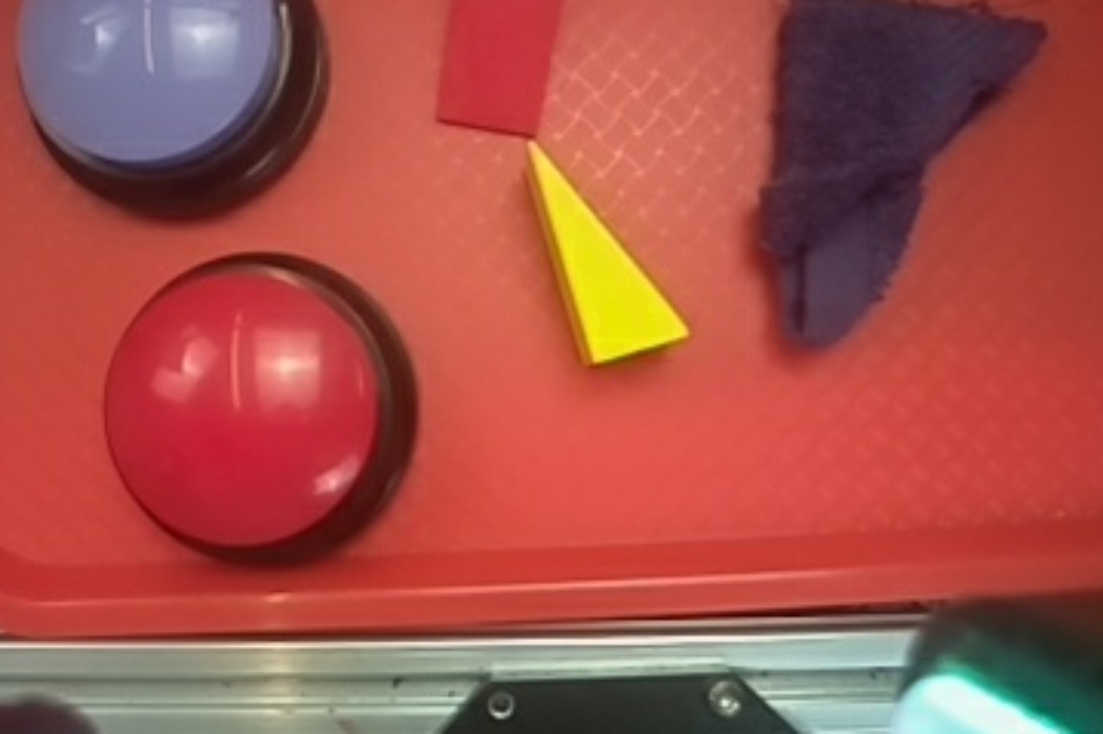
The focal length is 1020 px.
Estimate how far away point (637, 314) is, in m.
0.267
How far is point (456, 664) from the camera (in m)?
0.288
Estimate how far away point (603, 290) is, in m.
0.267
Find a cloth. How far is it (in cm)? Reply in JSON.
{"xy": [871, 142], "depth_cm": 27.1}
